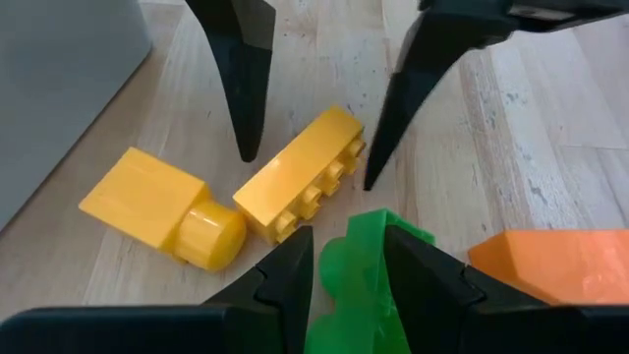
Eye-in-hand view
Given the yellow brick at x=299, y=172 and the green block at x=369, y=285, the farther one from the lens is the yellow brick.
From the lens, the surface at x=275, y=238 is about 139 millimetres away.
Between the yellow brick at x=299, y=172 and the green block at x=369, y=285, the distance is 53 millimetres.
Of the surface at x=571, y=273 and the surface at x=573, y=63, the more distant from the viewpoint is the surface at x=573, y=63.
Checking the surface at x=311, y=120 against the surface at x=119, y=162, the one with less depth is the surface at x=119, y=162.
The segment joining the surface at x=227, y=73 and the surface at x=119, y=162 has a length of 59 millimetres.
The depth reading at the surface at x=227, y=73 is 131 millimetres.
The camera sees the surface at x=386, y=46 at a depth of 217 millimetres.
